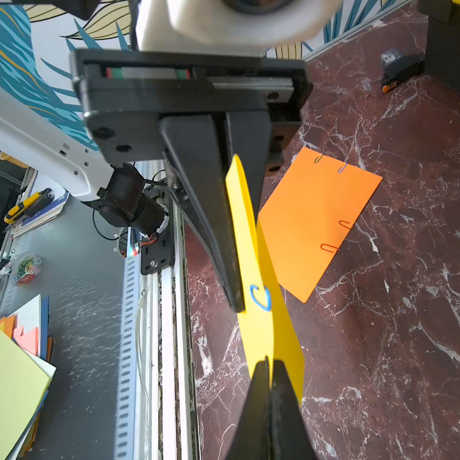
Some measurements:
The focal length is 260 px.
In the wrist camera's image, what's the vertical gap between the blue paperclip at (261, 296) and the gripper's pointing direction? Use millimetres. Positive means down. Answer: -22
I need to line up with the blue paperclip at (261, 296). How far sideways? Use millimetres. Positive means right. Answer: -3
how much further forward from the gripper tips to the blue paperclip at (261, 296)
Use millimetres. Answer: 14
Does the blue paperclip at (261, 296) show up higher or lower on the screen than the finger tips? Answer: higher
